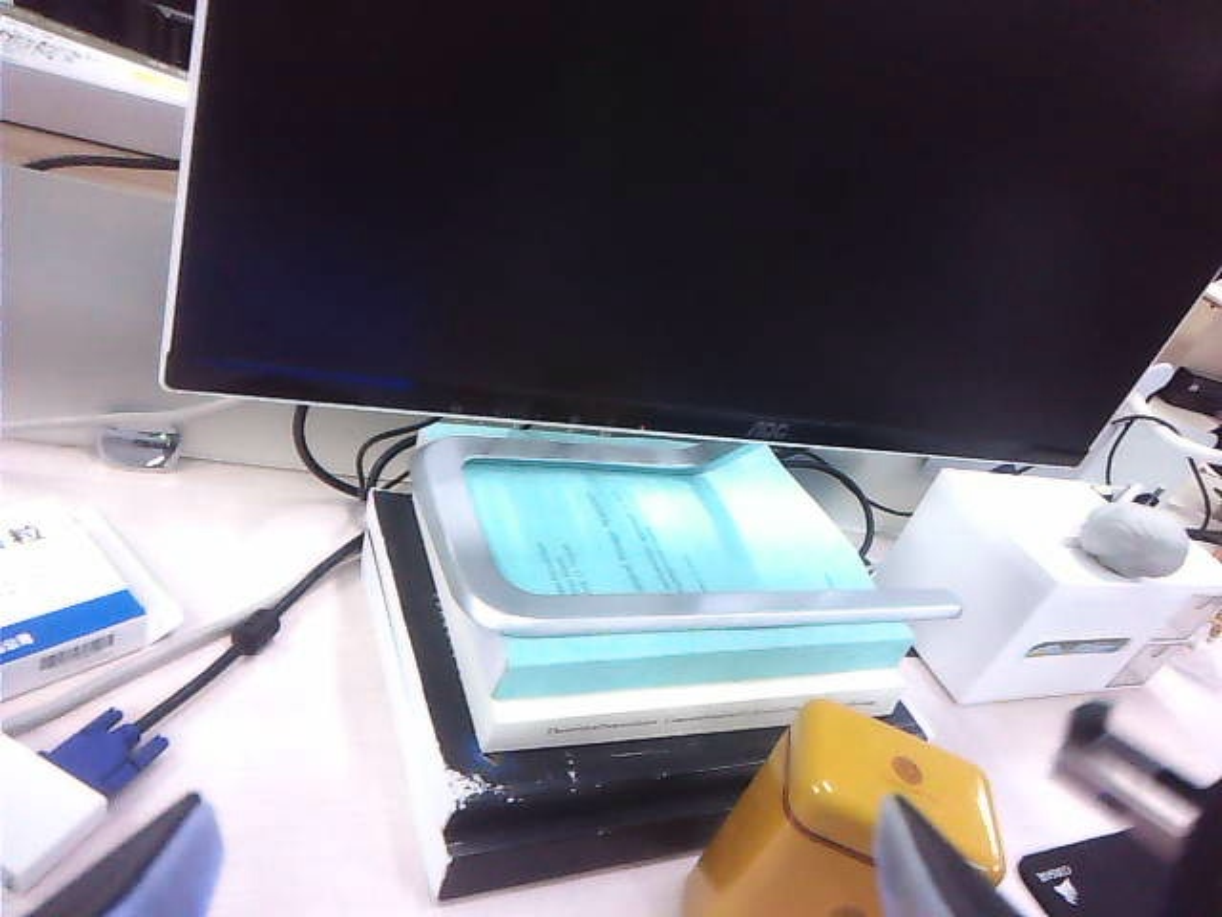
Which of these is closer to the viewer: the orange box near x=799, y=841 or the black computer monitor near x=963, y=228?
orange box
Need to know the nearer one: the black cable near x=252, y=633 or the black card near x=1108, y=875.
black cable
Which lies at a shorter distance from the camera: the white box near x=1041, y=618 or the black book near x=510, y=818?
black book
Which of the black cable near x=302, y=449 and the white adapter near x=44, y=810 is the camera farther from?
black cable
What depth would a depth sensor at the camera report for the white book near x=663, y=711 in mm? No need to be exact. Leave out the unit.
422
